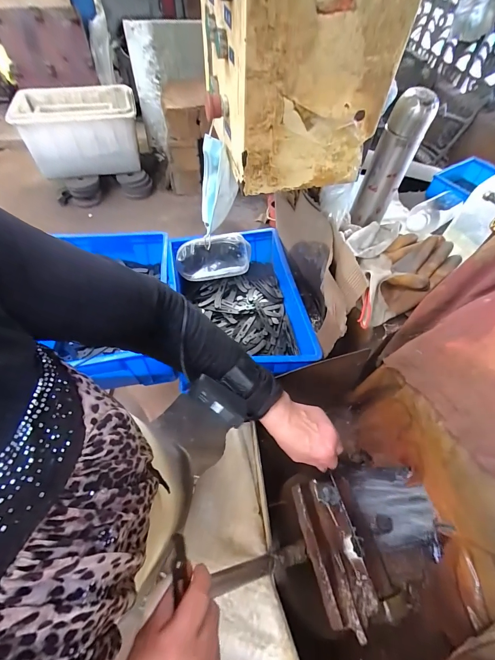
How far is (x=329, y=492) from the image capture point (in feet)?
1.390

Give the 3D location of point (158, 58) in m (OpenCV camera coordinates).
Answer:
(-0.515, -1.568, 1.745)

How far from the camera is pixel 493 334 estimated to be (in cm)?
35.8

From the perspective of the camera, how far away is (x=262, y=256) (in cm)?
89.2

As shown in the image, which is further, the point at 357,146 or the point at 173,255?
the point at 173,255

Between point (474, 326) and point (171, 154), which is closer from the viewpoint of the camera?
point (474, 326)

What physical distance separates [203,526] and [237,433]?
0.187 m

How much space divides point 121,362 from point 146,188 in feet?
6.037

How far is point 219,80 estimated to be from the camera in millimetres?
465

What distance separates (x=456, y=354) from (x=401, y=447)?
190mm

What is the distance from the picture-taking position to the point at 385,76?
38.8cm

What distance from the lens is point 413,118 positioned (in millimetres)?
473

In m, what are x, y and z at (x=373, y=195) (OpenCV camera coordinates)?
(0.239, -0.256, 0.575)

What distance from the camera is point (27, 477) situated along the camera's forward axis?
0.639 feet

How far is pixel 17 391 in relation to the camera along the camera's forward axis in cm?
19.3

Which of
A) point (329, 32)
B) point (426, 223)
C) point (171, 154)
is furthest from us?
point (171, 154)

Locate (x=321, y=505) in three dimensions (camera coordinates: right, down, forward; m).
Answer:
(0.103, 0.244, 0.428)

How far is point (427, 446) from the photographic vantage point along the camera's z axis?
1.390 ft

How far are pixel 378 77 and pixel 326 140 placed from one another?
90mm

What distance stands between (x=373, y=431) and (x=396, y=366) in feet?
0.559

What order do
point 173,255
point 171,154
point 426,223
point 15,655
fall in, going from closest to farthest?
point 15,655 < point 426,223 < point 173,255 < point 171,154

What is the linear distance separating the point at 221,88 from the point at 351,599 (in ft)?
2.389

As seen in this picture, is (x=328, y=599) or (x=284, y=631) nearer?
(x=328, y=599)
